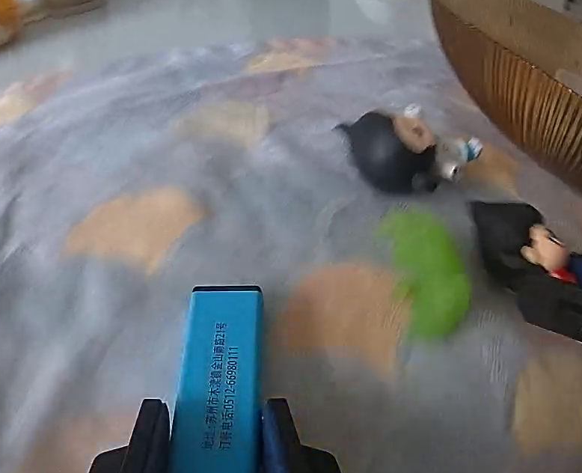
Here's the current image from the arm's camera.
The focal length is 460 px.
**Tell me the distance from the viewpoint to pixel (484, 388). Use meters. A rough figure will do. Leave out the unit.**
0.15

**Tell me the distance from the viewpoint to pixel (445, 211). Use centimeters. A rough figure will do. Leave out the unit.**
21

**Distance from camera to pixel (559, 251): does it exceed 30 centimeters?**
nope

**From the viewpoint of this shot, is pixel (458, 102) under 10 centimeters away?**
nope

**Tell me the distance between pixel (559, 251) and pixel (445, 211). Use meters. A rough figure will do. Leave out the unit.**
0.07

